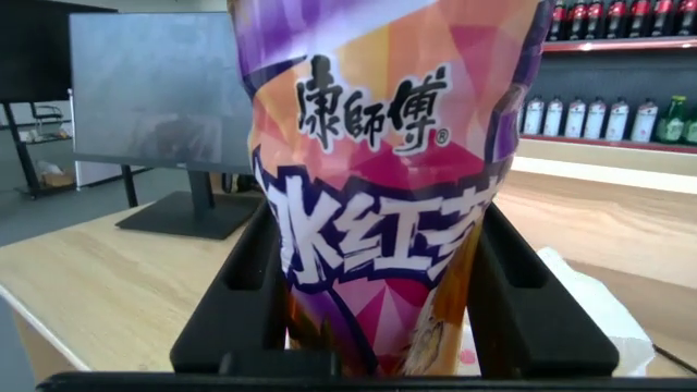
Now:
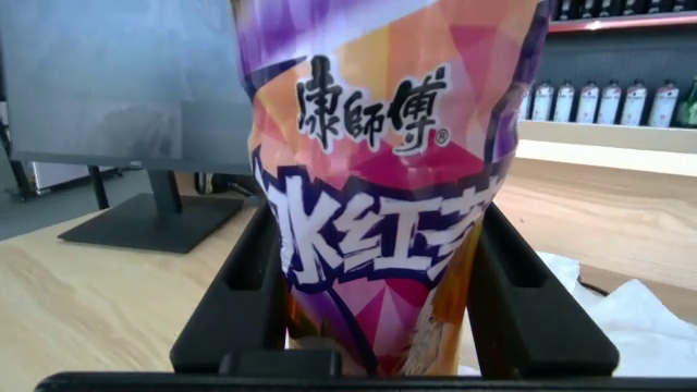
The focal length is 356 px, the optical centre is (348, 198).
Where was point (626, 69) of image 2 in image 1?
[611, 87]
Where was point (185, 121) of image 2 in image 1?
[224, 131]
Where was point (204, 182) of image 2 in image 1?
[230, 182]
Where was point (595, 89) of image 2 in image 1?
[581, 105]
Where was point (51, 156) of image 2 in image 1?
[104, 157]
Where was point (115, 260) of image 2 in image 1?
[165, 244]
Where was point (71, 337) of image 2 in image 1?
[144, 296]
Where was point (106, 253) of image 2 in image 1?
[156, 238]
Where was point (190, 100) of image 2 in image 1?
[228, 114]
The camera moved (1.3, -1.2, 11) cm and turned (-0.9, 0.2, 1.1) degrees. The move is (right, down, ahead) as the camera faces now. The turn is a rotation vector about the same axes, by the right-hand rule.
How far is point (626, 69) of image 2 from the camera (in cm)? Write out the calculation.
Match in image 1: (611, 87)
Lens distortion: small
Without the rotation = (611, 87) rotated by (0.9, -0.2, -1.1) degrees = (608, 76)
Disparity in x = 608 - 626 = -18 px
Pixels from centre = 608 - 348 = 260 px
Depth = (focal length * move right - pixels from centre * move ahead) / disparity = (356 * 1.3 - 260 * 11) / (-18) = (462.8 - 2860) / (-18) = -2397.2 / (-18) = 133.2 cm
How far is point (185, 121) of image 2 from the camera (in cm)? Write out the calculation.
Match in image 1: (224, 131)
Lens distortion: small
Without the rotation = (224, 131) rotated by (0.9, -0.2, -1.1) degrees = (221, 128)
Disparity in x = 221 - 185 = 36 px
Pixels from centre = 221 - 348 = -127 px
Depth = (focal length * move right - pixels from centre * move ahead) / disparity = (356 * 1.3 - (-127) * 11) / 36 = (462.8 - (-1397)) / 36 = 1859.8 / 36 = 51.7 cm
